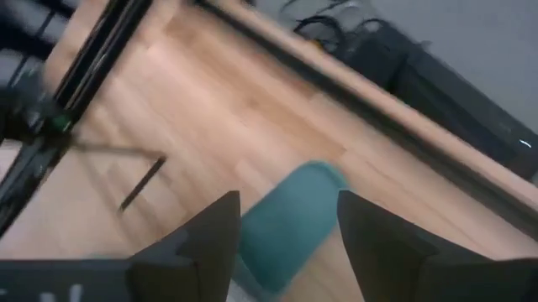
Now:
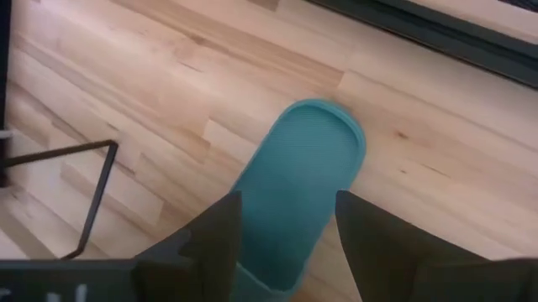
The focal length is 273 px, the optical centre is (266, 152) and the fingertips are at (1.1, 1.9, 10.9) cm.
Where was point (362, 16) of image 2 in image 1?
[367, 119]
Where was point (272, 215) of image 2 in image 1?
[273, 238]
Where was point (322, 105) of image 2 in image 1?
[327, 167]
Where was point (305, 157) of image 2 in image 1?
[307, 200]
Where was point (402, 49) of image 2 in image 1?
[390, 146]
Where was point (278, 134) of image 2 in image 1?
[291, 180]
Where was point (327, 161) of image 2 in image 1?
[322, 206]
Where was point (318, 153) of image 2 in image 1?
[316, 199]
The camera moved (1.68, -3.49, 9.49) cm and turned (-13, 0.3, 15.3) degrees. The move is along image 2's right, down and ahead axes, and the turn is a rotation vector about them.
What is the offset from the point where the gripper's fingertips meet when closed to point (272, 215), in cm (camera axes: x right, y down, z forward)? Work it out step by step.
In image 1: (273, 238)
Lens distortion: small
Without the rotation = (273, 238) rotated by (13, -0.3, -15.3) degrees = (285, 170)
Parallax in y = 170 - 215 = -45 px
Pixels from centre = 170 - 152 = 18 px
Depth = (focal length × move down - pixels from centre × move ahead) / parallax = (273 × (-3.49) - 18 × 9.49) / (-45) = (-952.77 - 170.82) / (-45) = -1123.59 / (-45) = 25.0 cm
Right of the camera = (x - centre x) × depth / focal length = (272 - 266) × 25.0 / 273 = 0.5 cm
Down from the camera = (y - centre y) × depth / focal length = (215 - 152) × 25.0 / 273 = 5.8 cm
Offset = (right, down, depth) - fingertips = (0.5, 5.8, 25.0) - (1.1, 1.9, 10.9) = (-0.6, 3.9, 14.1) cm
Would closing now pinch that exact spot? no
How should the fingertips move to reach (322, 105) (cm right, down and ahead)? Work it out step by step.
In image 1: (327, 167)
Lens distortion: small
Without the rotation = (327, 167) rotated by (13, -0.3, -15.3) degrees = (320, 88)
Parallax in y = 88 - 105 = -17 px
Pixels from centre = 88 - 152 = -64 px
Depth = (focal length × move down - pixels from centre × move ahead) / parallax = (273 × (-3.49) - (-64) × 9.49) / (-17) = (-952.77 - (-607.36)) / (-17) = -345.41 / (-17) = 20.3 cm
Right of the camera = (x - centre x) × depth / focal length = (322 - 266) × 20.3 / 273 = 4.2 cm
Down from the camera = (y - centre y) × depth / focal length = (105 - 152) × 20.3 / 273 = -3.5 cm
Offset = (right, down, depth) - fingertips = (4.2, -3.5, 20.3) - (1.1, 1.9, 10.9) = (3.1, -5.4, 9.4) cm
Would closing now pinch that exact spot? no
